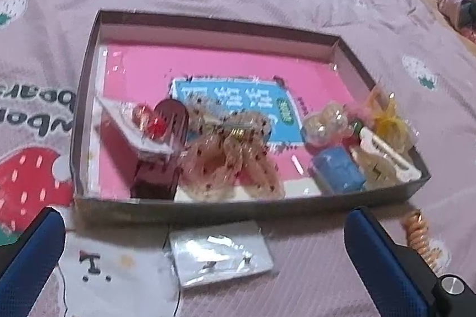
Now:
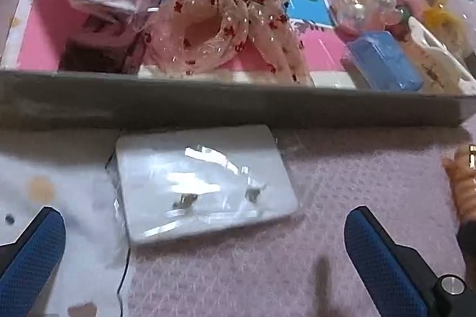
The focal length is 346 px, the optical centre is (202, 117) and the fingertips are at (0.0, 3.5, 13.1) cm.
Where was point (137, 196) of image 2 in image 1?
[183, 263]
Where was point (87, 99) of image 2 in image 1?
[151, 212]
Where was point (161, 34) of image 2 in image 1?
[189, 168]
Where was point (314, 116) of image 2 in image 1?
[284, 213]
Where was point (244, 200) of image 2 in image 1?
[241, 263]
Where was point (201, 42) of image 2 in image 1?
[214, 169]
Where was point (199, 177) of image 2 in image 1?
[216, 251]
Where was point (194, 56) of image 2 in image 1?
[210, 181]
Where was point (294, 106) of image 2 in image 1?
[272, 208]
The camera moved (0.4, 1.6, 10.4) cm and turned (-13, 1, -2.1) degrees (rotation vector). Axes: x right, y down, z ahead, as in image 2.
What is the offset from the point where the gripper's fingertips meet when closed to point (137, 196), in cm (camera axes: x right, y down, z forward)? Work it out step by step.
Match in image 1: (183, 263)
Lens distortion: large, but it has little effect on this depth
With the camera's turn undone = (183, 263) rotated by (13, -1, 2.1) degrees = (175, 177)
Parallax in x = 175 − 137 = 38 px
Pixels from centre = 175 − 202 = -27 px
Depth = (focal length × move right − pixels from centre × move ahead) ÷ parallax = (346 × 0.4 − (-27) × 10.4) ÷ 38 = (138.4 − (-280.8)) ÷ 38 = 419.2 ÷ 38 = 11.0 cm
Right of the camera = (x − centre x) × depth ÷ focal length = (137 − 202) × 11.0 ÷ 346 = -2.1 cm
Down from the camera = (y − centre y) × depth ÷ focal length = (196 − 117) × 11.0 ÷ 346 = 2.5 cm
From the fingertips = (right, down, depth) − fingertips = (-2.1, 2.5, 11.0) − (0.0, 3.5, 13.1) = (-2.1, -1.0, -2.1) cm
Between the fingers? maybe
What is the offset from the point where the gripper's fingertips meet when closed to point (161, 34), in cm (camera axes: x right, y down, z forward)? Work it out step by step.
Match in image 1: (189, 168)
Lens distortion: small
With the camera's turn undone = (189, 168) rotated by (13, -1, 2.1) degrees = (183, 88)
Parallax in y = 88 − 34 = 54 px
Pixels from centre = 88 − 117 = -29 px
Depth = (focal length × move down − pixels from centre × move ahead) ÷ parallax = (346 × 1.6 − (-29) × 10.4) ÷ 54 = (553.6 − (-301.6)) ÷ 54 = 855.2 ÷ 54 = 15.8 cm
Right of the camera = (x − centre x) × depth ÷ focal length = (161 − 202) × 15.8 ÷ 346 = -1.9 cm
Down from the camera = (y − centre y) × depth ÷ focal length = (34 − 117) × 15.8 ÷ 346 = -3.8 cm
From the fingertips = (right, down, depth) − fingertips = (-1.9, -3.8, 15.8) − (0.0, 3.5, 13.1) = (-1.9, -7.3, 2.7) cm
Between the fingers? no
